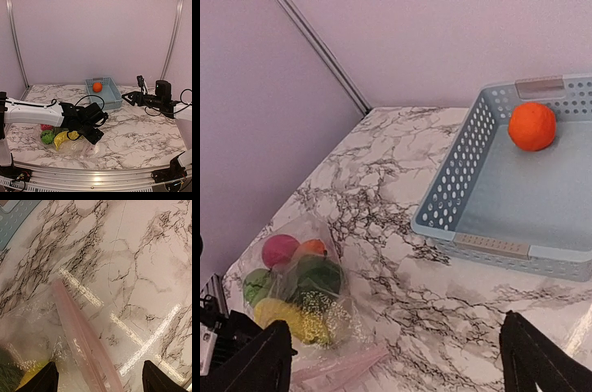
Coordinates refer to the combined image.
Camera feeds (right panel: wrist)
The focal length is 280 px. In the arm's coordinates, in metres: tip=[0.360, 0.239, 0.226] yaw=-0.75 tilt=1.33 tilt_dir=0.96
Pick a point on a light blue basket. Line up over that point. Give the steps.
Light blue basket: pixel (520, 245)
Going straight down, the gripper lands at: (500, 388)
Gap right in the picture: about 0.057 m
Gap up in the picture: about 0.106 m
Picture right, in the arm's axes = (cos(yaw), sin(yaw)) = (cos(-0.75), sin(-0.75)) = (0.732, -0.682)
Picture up, in the arm's axes = (-sin(yaw), cos(yaw)) = (0.682, 0.732)
Move = gap right * picture right + gap up * picture up = 0.057 * (0.732, -0.682) + 0.106 * (0.682, 0.732) = (0.114, 0.039) m
New position = tip + move = (0.360, 0.239) + (0.114, 0.039) = (0.474, 0.278) m
Length of the move = sqrt(0.114^2 + 0.039^2) = 0.120 m
Already lined up (within 0.02 m)? 0.120 >= 0.02, so no
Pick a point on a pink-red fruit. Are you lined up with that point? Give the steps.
Pink-red fruit: pixel (279, 247)
Going straight down, the gripper lands at: (500, 388)
Gap right in the picture: about -0.326 m
Gap up in the picture: about 0.263 m
Picture right, in the arm's axes = (cos(yaw), sin(yaw)) = (cos(-0.75), sin(-0.75)) = (0.732, -0.682)
Picture up, in the arm's axes = (-sin(yaw), cos(yaw)) = (0.682, 0.732)
Move = gap right * picture right + gap up * picture up = -0.326 * (0.732, -0.682) + 0.263 * (0.682, 0.732) = (-0.059, 0.415) m
New position = tip + move = (0.360, 0.239) + (-0.059, 0.415) = (0.301, 0.654) m
Length of the move = sqrt((-0.059)^2 + 0.415^2) = 0.419 m
Lined up (within 0.02 m)? 0.419 >= 0.02, so no
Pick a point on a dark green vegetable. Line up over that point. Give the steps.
Dark green vegetable: pixel (320, 278)
Going straight down, the gripper lands at: (500, 388)
Gap right in the picture: about -0.231 m
Gap up in the picture: about 0.189 m
Picture right, in the arm's axes = (cos(yaw), sin(yaw)) = (cos(-0.75), sin(-0.75)) = (0.732, -0.682)
Picture up, in the arm's axes = (-sin(yaw), cos(yaw)) = (0.682, 0.732)
Move = gap right * picture right + gap up * picture up = -0.231 * (0.732, -0.682) + 0.189 * (0.682, 0.732) = (-0.040, 0.296) m
New position = tip + move = (0.360, 0.239) + (-0.040, 0.296) = (0.320, 0.535) m
Length of the move = sqrt((-0.040)^2 + 0.296^2) = 0.299 m
Already lined up (within 0.02 m)? 0.299 >= 0.02, so no
